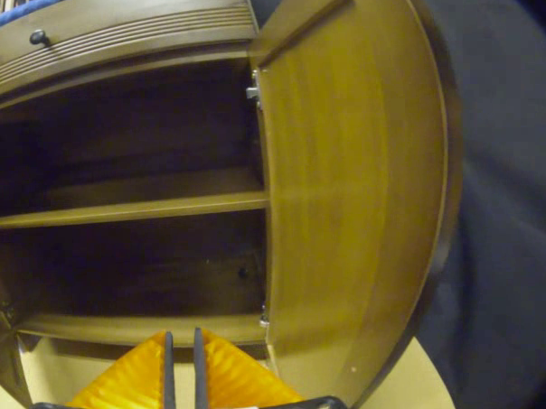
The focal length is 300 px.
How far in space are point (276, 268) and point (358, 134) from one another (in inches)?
10.05

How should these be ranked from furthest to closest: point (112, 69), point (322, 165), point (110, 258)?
point (110, 258) > point (112, 69) > point (322, 165)

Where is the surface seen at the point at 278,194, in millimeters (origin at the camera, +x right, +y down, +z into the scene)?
(7, -12, 319)

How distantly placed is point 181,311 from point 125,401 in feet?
1.44

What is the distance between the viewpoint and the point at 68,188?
0.48 meters

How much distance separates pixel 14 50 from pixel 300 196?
402 mm

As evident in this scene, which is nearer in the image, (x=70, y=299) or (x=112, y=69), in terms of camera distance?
(x=112, y=69)

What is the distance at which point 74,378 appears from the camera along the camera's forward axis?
362 millimetres

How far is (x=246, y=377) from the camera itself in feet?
0.31

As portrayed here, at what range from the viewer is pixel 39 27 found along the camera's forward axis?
0.21 meters

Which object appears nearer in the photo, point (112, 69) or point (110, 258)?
point (112, 69)

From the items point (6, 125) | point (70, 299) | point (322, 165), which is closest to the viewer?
point (322, 165)

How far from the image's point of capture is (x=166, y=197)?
38.7 centimetres

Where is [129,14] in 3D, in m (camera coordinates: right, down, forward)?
(-0.140, -0.260, 0.242)

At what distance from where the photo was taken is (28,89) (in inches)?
9.28

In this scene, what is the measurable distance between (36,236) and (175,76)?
0.48 meters

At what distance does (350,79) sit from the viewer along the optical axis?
134mm

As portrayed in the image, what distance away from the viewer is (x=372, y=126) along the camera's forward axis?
12.8 centimetres

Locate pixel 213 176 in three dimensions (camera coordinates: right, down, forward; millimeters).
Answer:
(-100, -55, 487)

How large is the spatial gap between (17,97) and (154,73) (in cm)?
18.6

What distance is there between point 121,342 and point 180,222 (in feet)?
1.13

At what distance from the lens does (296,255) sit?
282 millimetres

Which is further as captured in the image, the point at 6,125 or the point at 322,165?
the point at 6,125
